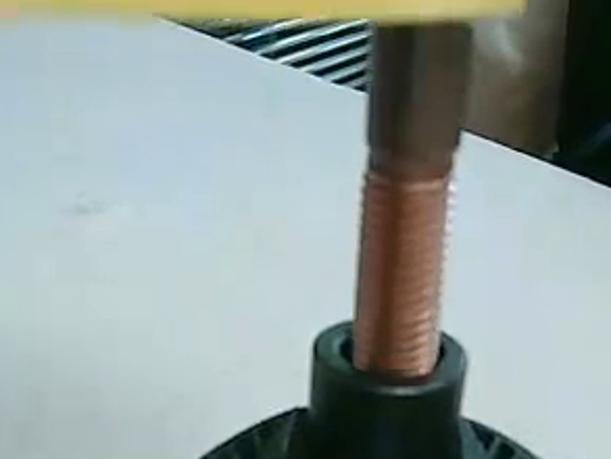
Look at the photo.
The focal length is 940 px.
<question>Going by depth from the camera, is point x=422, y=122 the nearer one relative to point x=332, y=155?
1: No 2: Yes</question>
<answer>2: Yes</answer>
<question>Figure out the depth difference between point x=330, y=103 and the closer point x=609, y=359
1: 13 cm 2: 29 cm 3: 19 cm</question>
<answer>3: 19 cm</answer>
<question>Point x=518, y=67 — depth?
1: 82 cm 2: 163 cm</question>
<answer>2: 163 cm</answer>
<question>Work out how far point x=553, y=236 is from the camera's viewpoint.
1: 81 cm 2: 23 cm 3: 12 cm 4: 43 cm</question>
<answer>4: 43 cm</answer>
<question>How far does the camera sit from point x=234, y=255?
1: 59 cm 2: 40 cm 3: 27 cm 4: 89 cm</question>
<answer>2: 40 cm</answer>
